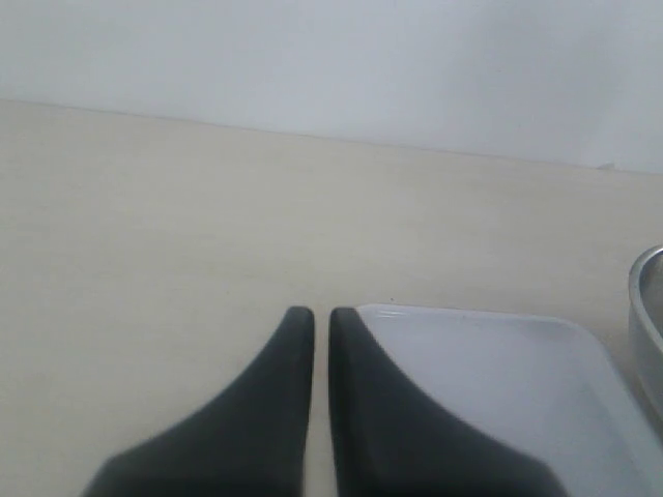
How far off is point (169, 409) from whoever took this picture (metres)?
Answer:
Around 0.319 metres.
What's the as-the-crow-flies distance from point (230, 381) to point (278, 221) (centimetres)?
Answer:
Close to 20.6 centimetres.
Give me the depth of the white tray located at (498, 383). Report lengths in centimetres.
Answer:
Close to 36.0 centimetres.
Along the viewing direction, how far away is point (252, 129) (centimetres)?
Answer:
I'd estimate 71.1 centimetres.
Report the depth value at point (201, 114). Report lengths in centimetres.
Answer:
70.9 centimetres.
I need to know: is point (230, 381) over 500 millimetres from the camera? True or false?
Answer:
false
